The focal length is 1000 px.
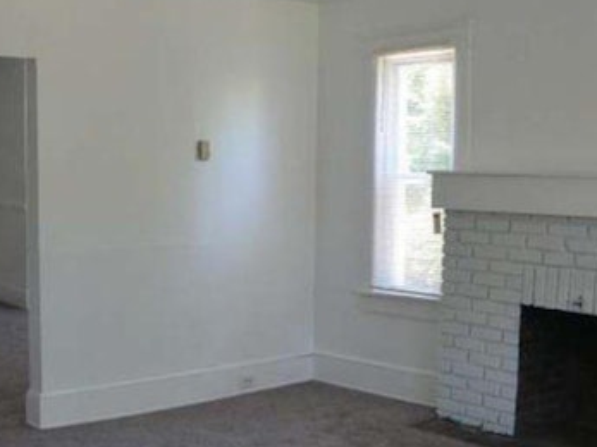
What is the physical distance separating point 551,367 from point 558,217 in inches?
34.4

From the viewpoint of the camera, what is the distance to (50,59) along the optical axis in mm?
4918

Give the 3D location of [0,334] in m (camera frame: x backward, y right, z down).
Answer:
(-7.46, -2.25, 0.84)

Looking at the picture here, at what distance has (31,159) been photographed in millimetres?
4935

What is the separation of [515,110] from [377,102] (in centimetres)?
92

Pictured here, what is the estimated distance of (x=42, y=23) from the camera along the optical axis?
489 cm

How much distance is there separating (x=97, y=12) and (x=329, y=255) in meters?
2.03

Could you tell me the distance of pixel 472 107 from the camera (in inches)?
208

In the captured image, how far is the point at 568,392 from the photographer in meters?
5.29

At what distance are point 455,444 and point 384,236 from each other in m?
1.41

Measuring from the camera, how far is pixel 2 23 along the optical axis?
4.75 m

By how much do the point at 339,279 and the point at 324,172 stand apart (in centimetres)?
65

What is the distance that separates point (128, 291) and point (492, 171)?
6.58 ft

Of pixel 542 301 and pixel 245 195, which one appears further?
pixel 245 195

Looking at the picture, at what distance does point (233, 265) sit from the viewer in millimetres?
5808

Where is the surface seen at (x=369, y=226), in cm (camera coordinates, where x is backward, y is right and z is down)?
(-586, 41, 2)

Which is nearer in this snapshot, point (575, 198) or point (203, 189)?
point (575, 198)

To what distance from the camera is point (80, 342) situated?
5.11 m

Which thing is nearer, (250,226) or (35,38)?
(35,38)

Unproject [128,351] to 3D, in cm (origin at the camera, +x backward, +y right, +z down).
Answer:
(-532, -91, 69)

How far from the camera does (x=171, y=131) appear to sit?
5.44 m
